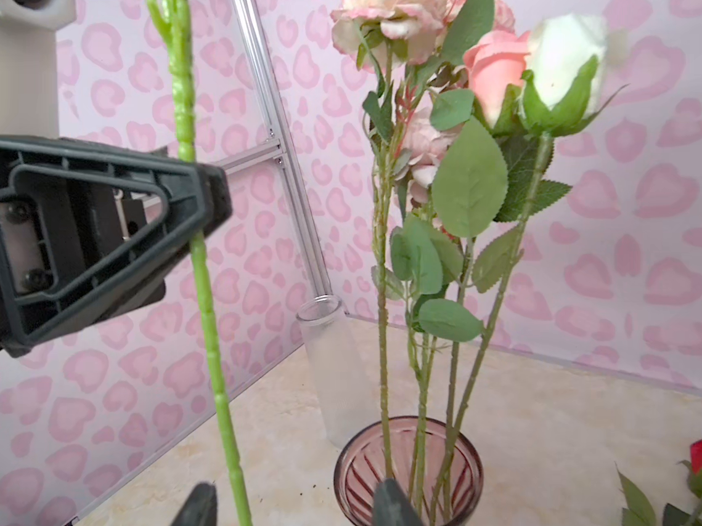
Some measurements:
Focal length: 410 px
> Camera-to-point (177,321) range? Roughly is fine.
77 cm
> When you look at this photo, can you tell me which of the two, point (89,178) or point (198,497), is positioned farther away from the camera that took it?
point (89,178)
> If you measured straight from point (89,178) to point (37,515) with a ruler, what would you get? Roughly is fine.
78 cm
